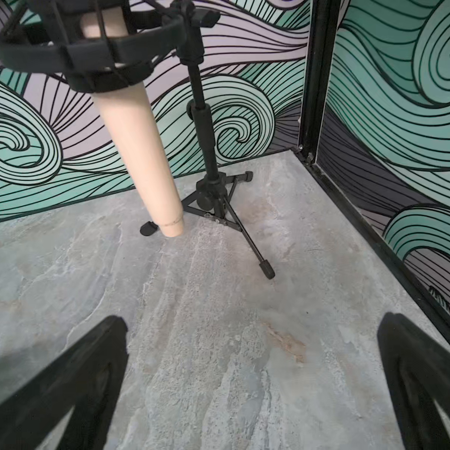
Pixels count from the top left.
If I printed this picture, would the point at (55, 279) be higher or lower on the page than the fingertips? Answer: higher
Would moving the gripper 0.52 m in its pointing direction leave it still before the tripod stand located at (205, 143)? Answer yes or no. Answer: no
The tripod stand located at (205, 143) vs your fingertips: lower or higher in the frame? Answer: higher
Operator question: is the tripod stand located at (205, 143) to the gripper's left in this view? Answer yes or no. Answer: yes
